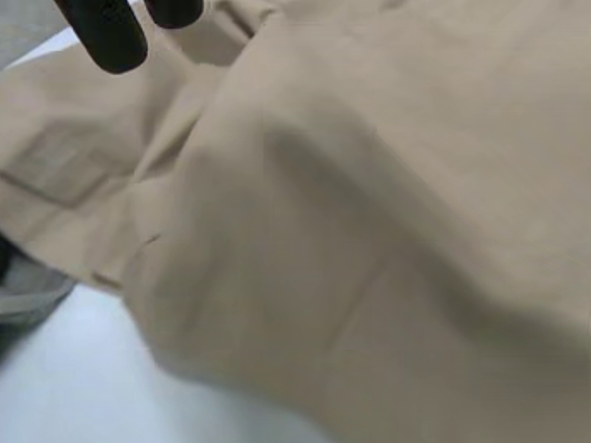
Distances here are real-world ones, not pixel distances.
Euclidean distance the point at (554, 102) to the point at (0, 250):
11.4 in
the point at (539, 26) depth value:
13.3 in
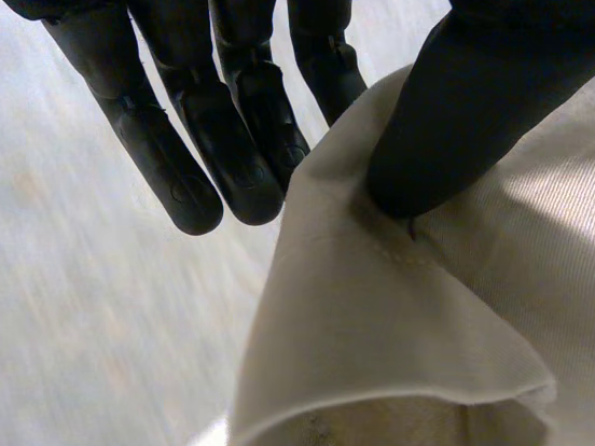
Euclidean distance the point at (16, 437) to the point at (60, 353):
4.2 in
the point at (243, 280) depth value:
23.3 in
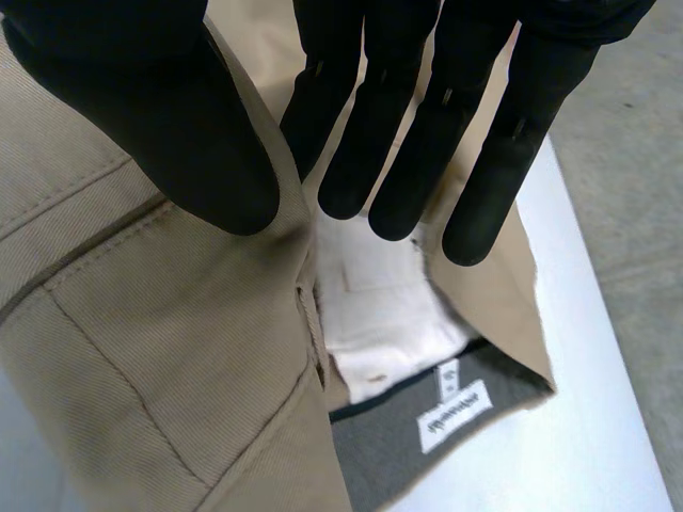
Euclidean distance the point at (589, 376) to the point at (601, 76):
16.5 in
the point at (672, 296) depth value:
18.1 in
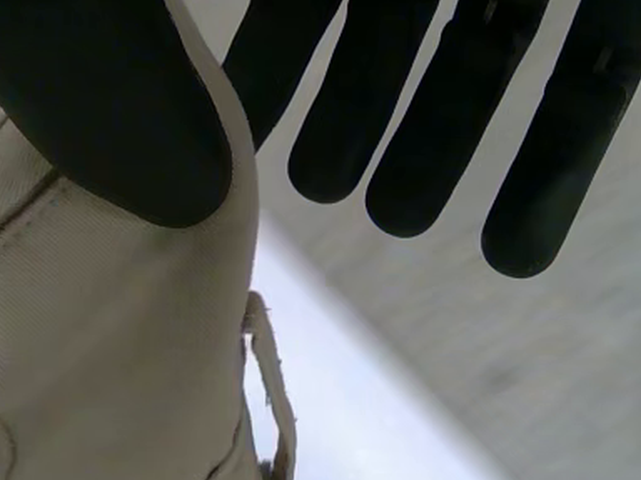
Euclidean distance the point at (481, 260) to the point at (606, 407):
6.4 in
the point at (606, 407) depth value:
21.7 in
